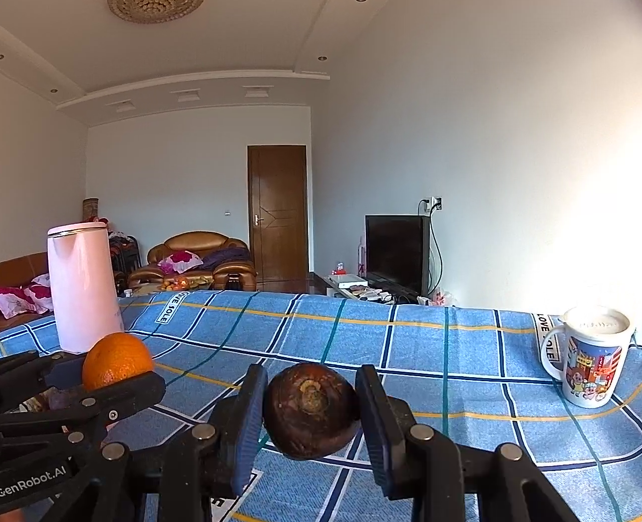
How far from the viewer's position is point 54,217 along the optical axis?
280.0 cm

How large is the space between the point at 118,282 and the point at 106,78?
2.56 metres

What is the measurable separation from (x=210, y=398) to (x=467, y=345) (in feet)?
1.05

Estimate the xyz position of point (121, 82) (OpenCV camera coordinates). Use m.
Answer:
(-2.423, -2.333, 2.752)

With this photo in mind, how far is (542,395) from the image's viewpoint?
26.2cm

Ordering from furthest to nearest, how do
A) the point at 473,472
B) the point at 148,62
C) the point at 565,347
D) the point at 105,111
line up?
1. the point at 105,111
2. the point at 148,62
3. the point at 565,347
4. the point at 473,472

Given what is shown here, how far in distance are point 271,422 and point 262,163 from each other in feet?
15.12

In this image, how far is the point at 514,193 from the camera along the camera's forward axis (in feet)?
3.66

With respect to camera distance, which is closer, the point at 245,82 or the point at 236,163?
the point at 245,82

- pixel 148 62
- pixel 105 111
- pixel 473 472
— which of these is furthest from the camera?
pixel 105 111

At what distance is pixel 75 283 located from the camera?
0.38m

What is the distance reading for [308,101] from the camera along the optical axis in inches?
164.79

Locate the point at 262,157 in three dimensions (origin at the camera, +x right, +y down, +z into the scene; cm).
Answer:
(-85.6, -156.5, 435.5)

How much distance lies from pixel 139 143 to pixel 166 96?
2.830 ft

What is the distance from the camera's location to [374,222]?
6.982 feet

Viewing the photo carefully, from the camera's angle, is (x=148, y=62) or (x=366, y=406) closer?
(x=366, y=406)

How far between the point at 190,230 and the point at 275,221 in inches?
49.60

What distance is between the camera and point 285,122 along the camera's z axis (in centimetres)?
435.2

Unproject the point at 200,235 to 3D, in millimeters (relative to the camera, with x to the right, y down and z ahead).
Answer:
(-1572, -366, 3826)

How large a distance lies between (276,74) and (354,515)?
4057 millimetres

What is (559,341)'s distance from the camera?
0.962 ft

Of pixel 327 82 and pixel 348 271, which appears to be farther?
pixel 327 82

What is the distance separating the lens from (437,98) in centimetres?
153.6
